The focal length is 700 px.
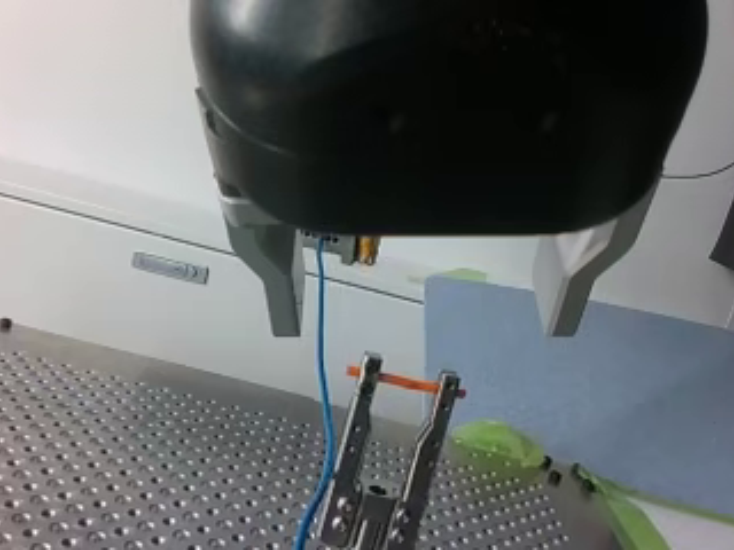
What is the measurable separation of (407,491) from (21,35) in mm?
1212

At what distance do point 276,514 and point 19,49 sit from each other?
1.057 meters

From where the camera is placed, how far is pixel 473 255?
49.11 inches

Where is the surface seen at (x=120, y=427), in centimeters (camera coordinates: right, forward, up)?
(-17.2, 48.5, -10.7)

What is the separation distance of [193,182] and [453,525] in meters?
0.899

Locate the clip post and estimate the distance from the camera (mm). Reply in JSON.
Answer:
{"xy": [370, 514], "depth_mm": 223}

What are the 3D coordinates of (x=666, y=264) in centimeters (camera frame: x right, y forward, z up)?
(53.8, 125.8, 1.8)

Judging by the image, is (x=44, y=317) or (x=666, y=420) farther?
(x=44, y=317)

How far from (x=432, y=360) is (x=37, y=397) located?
48.3 cm

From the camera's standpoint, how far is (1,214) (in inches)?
41.98

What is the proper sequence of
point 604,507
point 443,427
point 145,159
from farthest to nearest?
point 145,159 > point 604,507 > point 443,427

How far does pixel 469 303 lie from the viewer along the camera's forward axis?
3.390ft

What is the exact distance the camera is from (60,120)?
3.951 ft

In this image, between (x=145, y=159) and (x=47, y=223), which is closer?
(x=47, y=223)

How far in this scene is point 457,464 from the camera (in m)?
0.573

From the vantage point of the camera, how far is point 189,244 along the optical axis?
1069mm

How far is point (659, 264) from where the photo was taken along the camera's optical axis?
1.257 m

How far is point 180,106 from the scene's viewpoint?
119.9cm
